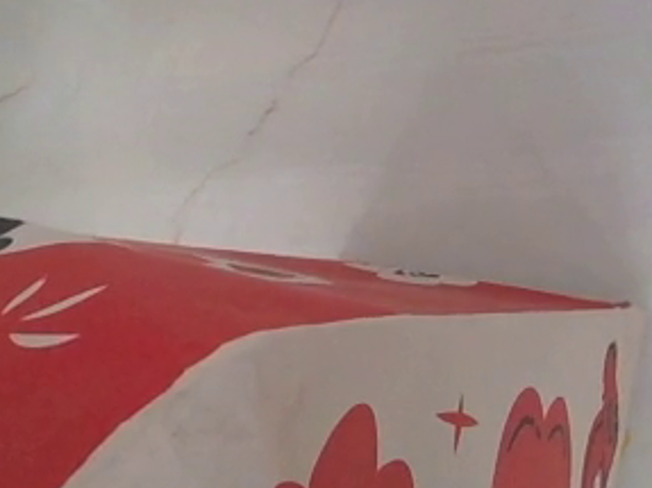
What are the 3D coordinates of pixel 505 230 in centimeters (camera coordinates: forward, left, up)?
(30.7, -6.0, 0.4)

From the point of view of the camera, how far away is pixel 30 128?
39.5cm

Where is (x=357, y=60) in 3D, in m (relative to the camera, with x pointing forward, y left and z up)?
(0.336, -0.011, 0.066)

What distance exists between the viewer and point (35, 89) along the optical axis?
39.6 centimetres

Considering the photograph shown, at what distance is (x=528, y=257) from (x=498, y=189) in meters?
0.03

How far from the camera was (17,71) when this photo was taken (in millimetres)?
401

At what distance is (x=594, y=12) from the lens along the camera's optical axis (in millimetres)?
305

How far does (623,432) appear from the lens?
0.910 feet

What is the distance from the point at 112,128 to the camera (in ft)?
1.23

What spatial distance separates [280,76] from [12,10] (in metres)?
0.14

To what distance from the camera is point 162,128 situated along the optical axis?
1.201 ft

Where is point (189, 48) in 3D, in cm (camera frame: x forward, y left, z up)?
(36.5, 5.5, 7.8)

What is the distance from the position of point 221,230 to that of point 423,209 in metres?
0.08

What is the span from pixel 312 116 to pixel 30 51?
144 millimetres

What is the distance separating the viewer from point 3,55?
0.41 meters

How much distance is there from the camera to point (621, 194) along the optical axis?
0.964 feet
